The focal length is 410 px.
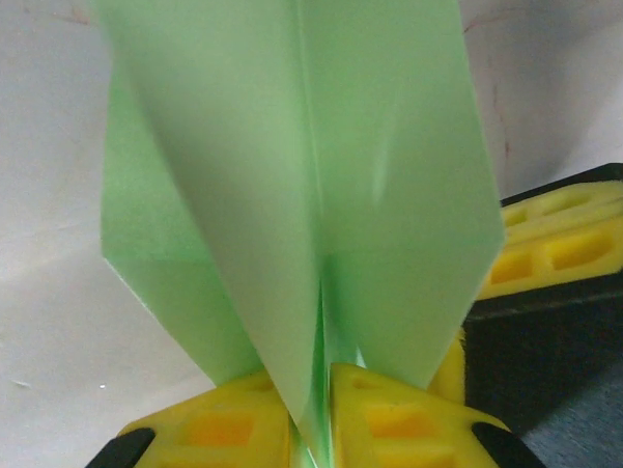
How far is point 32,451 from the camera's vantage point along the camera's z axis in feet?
0.296

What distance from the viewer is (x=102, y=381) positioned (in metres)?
0.091

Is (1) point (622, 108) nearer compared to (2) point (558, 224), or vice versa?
(2) point (558, 224)

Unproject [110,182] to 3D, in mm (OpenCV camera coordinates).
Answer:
(-40, -10, 80)

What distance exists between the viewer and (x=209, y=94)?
0.276ft

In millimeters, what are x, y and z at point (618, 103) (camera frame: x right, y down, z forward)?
(96, -41, 127)

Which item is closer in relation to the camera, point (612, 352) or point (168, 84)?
point (612, 352)

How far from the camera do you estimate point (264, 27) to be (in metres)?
0.085

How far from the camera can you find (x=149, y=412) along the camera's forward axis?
0.098 m

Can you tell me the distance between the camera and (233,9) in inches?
3.22

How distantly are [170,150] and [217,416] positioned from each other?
5.2cm

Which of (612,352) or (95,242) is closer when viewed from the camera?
(612,352)

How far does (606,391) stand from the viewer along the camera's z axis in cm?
6.4

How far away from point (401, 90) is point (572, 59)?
2.21 inches

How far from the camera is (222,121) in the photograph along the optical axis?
0.282 ft

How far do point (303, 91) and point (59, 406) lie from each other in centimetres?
8.9

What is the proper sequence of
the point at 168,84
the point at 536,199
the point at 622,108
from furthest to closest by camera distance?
the point at 622,108, the point at 536,199, the point at 168,84

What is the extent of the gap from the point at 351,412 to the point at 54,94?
76 mm

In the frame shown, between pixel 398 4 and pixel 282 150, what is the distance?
4.3cm

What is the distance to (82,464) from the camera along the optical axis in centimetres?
9.5

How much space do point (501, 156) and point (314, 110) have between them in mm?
57

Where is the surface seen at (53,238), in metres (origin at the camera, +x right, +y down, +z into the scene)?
(-0.051, 0.001, 0.079)

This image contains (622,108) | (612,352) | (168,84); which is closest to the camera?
(612,352)
